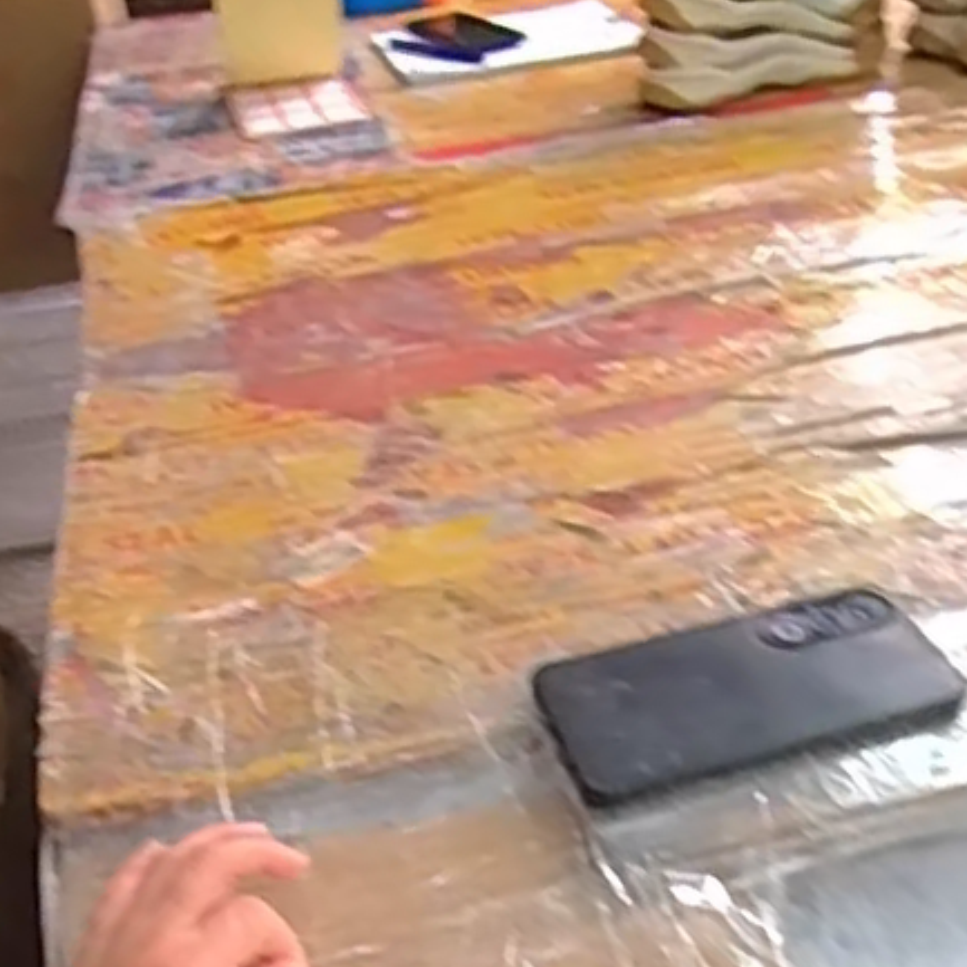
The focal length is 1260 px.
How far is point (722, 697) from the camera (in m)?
0.520
